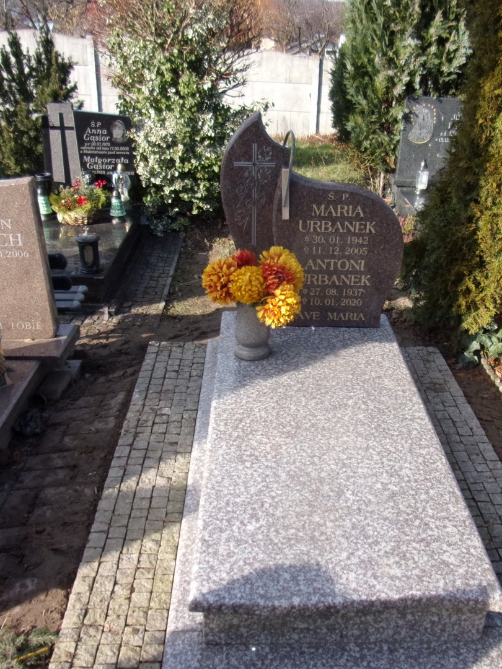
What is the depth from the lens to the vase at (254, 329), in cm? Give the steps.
Edge pixels: (251, 305), (251, 361)
Real span across the view ≈ 21.6 cm
Span in pixels = 361 - 305 = 56 px
Focal length ≈ 620 px
Depth = focal length · real span / span in pixels = 620 · 21.6 / 56 = 239.1 cm
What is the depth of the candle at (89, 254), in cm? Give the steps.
Edge pixels: (87, 230), (89, 273)
Real span across the view ≈ 24.7 cm
Span in pixels = √((89 - 87)² + (273 - 230)²) = 43 px
Depth = focal length · real span / span in pixels = 620 · 24.7 / 43 = 356.1 cm
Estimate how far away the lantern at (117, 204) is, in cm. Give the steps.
Edge pixels: (114, 189), (121, 223)
Real span across the view ≈ 24.8 cm
Span in pixels = √((121 - 114)² + (223 - 189)²) = 35 px
Depth = focal length · real span / span in pixels = 620 · 24.8 / 35 = 439.3 cm
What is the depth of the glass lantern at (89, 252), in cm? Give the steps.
Edge pixels: (87, 231), (88, 273)
Real span across the view ≈ 24.5 cm
Span in pixels = √((88 - 87)² + (273 - 231)²) = 42 px
Depth = focal length · real span / span in pixels = 620 · 24.5 / 42 = 361.7 cm
